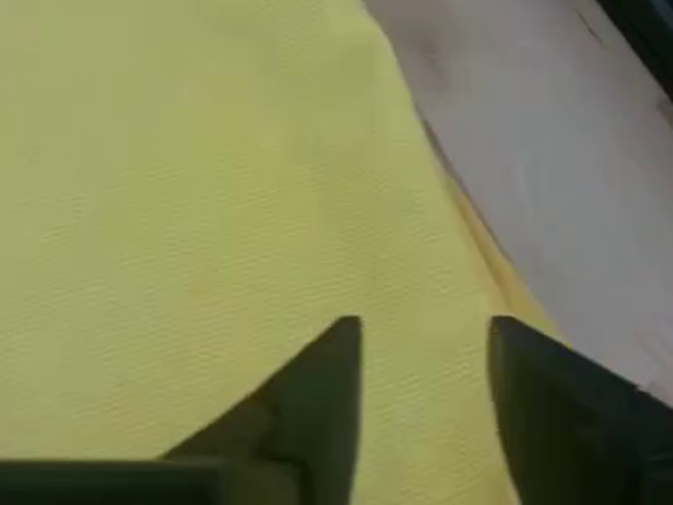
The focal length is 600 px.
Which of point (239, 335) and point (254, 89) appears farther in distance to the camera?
point (254, 89)

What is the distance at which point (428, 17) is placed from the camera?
227 millimetres

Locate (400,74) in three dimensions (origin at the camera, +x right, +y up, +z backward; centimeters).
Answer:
(2.4, 6.5, -21.7)

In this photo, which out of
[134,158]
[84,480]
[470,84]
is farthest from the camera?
[470,84]

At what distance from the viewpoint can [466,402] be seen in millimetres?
180

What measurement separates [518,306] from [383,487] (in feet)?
0.229

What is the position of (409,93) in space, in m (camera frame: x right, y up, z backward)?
(0.027, 0.057, -0.214)

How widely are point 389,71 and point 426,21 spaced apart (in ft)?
0.094

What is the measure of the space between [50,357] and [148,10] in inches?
4.94

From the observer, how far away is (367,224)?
19.6 cm

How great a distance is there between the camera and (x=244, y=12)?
8.68 inches

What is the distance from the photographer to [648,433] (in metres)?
0.062

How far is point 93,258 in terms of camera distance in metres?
0.185

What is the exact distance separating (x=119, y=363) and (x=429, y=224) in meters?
0.104

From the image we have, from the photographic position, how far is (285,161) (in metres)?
0.201

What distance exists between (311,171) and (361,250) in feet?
0.106

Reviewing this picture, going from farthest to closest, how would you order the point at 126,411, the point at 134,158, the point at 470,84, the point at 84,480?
the point at 470,84 > the point at 134,158 > the point at 126,411 > the point at 84,480

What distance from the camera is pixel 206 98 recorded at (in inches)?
8.15

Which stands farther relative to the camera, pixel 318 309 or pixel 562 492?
pixel 318 309

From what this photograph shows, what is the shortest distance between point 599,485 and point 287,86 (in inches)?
6.90

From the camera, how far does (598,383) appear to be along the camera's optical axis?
0.075 m

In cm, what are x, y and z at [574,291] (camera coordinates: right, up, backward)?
(7.9, -1.3, -19.4)
